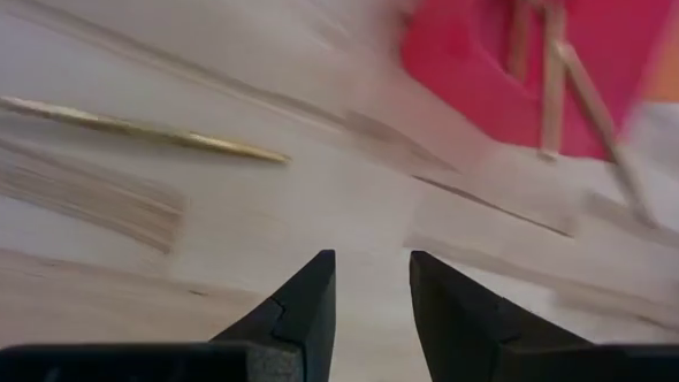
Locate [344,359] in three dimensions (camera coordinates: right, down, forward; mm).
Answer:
(3, 106, 231)

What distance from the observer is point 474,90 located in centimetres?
20.0

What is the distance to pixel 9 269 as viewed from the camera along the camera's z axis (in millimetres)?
154

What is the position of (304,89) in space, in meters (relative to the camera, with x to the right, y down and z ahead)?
(-0.018, -0.053, 0.197)

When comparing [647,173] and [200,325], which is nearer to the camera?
[200,325]

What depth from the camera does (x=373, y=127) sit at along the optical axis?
217mm

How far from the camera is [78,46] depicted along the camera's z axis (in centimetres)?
15.4

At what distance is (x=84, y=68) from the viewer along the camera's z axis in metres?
0.156

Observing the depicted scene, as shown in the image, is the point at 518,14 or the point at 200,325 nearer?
the point at 200,325

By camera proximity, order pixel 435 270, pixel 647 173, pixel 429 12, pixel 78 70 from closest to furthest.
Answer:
pixel 435 270, pixel 78 70, pixel 429 12, pixel 647 173

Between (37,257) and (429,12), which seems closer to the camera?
(37,257)

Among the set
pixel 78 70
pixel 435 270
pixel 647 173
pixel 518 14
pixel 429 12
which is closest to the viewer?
pixel 435 270

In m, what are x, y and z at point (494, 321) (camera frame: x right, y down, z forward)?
(0.027, 0.023, 0.064)

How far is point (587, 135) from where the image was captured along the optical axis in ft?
0.659

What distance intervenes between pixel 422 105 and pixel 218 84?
12.0cm

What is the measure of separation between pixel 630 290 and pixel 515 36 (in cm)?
29.3

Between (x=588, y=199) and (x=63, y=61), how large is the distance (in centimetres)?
36.7

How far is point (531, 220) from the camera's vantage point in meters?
0.287

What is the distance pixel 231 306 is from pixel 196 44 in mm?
131

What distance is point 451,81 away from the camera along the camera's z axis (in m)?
0.204

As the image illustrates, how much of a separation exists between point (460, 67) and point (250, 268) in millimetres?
149

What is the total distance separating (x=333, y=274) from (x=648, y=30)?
0.246 metres

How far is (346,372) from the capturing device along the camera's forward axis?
0.232 meters
